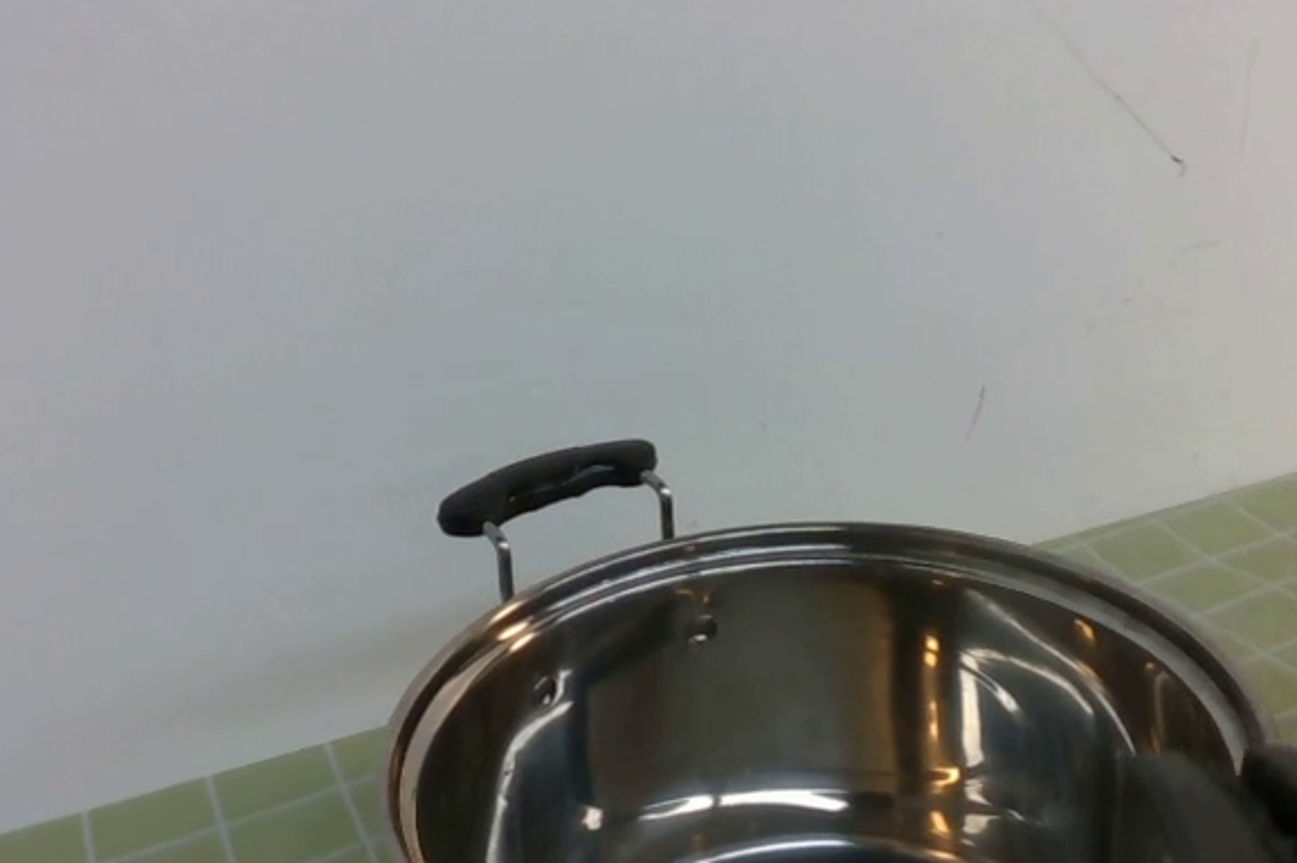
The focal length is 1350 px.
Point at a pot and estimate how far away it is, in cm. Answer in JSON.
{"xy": [772, 774], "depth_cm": 48.1}
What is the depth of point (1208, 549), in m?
0.743
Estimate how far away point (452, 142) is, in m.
0.514
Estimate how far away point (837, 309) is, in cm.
61.4
